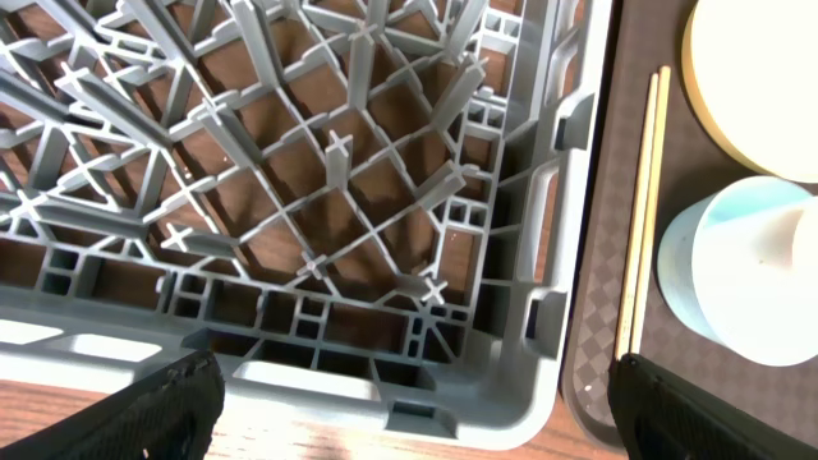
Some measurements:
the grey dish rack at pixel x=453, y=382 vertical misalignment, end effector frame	down by 9.7 centimeters
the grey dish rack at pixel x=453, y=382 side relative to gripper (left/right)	right
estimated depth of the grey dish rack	22.0 centimeters
